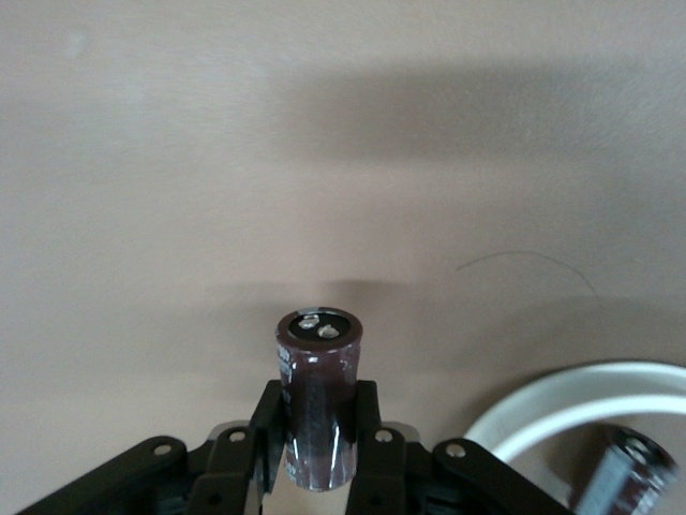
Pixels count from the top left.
[INFO] the dark brown electrolytic capacitor at (321, 359) range from camera (m): 0.13
[INFO] the dark brown electrolytic capacitor at (321, 359) end-to-end length (m): 0.07
